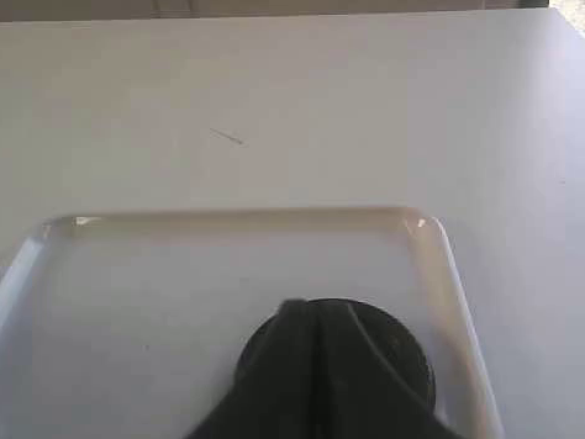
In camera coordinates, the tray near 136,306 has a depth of 34.6 cm.
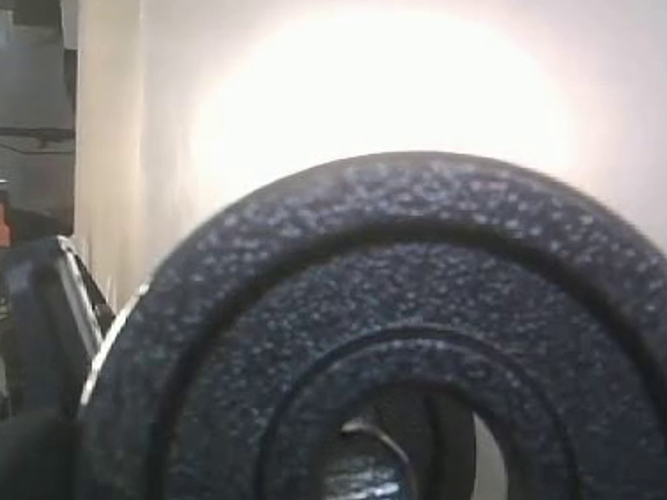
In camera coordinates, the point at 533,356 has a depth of 9.9 cm.
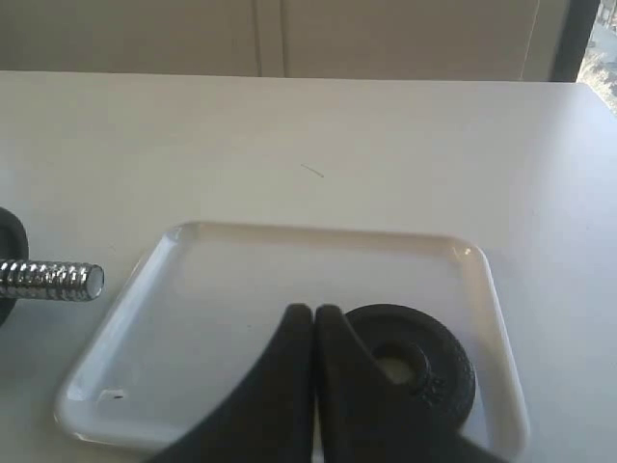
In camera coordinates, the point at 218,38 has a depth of 80.6 cm.
